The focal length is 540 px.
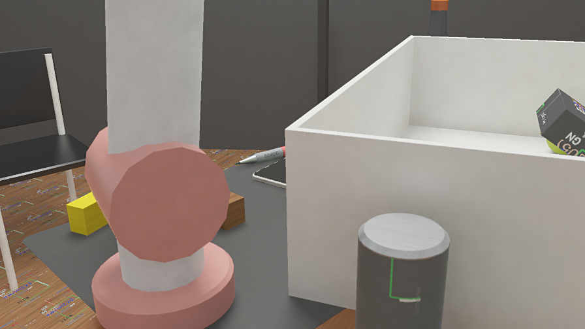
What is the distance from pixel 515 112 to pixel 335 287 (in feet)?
2.001

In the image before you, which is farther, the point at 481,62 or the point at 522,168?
the point at 481,62

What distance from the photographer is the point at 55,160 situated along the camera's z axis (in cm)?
213.9

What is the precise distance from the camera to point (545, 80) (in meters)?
0.924

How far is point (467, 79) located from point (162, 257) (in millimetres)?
707

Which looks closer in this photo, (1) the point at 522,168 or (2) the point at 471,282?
(1) the point at 522,168

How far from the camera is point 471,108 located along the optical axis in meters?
0.985

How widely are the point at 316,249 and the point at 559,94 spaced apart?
0.367 m

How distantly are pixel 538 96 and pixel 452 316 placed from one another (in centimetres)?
59.9

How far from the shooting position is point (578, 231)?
408 millimetres

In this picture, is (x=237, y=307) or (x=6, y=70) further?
(x=6, y=70)

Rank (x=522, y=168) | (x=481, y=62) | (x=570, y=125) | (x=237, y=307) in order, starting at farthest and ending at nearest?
(x=481, y=62)
(x=570, y=125)
(x=237, y=307)
(x=522, y=168)

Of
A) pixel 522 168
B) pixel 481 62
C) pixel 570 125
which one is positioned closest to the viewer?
pixel 522 168

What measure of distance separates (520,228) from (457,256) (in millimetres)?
56

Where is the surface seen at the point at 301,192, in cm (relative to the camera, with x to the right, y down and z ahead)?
(0.8, 2.5, 48.6)

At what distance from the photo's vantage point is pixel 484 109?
3.210 ft

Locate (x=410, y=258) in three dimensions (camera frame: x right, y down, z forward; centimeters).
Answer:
(8.0, 6.4, 36.8)

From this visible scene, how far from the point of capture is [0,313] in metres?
1.979

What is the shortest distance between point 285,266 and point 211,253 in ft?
0.284

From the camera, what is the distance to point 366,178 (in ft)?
1.503

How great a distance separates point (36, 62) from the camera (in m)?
2.308

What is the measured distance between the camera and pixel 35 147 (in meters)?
2.283

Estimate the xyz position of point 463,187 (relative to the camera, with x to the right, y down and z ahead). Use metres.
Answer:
(0.135, 0.018, 0.429)
